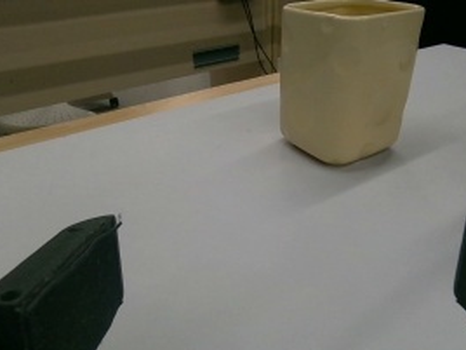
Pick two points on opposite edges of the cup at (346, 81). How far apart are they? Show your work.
True size ≈ 9.7 cm
Opposite edges: (281, 77), (409, 86)
Size in pixels = √((409 − 281)² + (86 − 77)²) = 128 px
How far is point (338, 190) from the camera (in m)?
0.28
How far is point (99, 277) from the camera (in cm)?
8.2
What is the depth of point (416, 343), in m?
0.17
